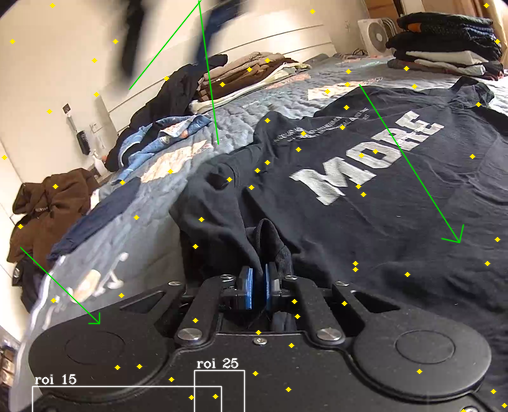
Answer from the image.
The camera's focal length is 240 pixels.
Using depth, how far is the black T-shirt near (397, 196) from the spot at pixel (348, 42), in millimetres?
roughly 2026 millimeters
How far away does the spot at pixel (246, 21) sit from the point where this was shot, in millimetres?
roughly 1292 millimeters
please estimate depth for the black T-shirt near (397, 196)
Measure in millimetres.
roughly 200 millimeters
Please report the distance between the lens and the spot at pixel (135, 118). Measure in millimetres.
roughly 1138 millimeters
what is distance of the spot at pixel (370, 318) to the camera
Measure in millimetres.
roughly 63 millimeters
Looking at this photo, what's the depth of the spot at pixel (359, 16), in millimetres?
roughly 1437 millimeters
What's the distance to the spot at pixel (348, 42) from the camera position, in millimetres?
roughly 1537 millimeters
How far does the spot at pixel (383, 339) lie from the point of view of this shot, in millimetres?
roughly 52 millimeters
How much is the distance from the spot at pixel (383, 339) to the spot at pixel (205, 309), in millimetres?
roughly 56 millimeters
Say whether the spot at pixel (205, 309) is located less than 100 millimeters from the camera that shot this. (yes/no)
yes
